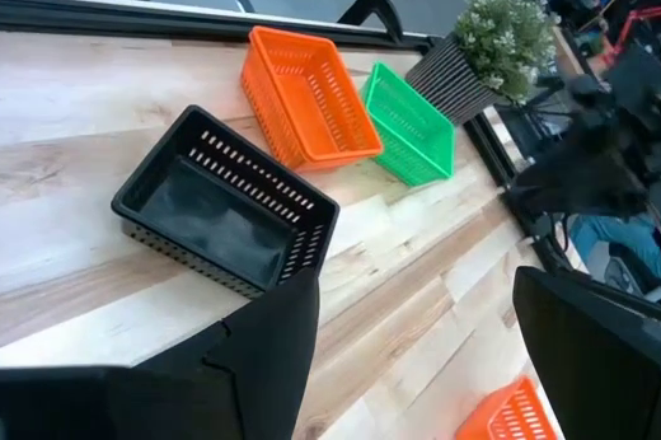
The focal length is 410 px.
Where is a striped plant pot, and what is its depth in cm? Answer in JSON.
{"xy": [444, 79], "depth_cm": 65.8}
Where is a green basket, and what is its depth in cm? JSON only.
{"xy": [416, 129], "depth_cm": 63.0}
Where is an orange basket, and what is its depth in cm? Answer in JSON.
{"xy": [296, 83], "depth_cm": 50.6}
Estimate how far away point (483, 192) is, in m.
0.745
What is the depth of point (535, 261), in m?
0.778
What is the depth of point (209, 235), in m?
0.355
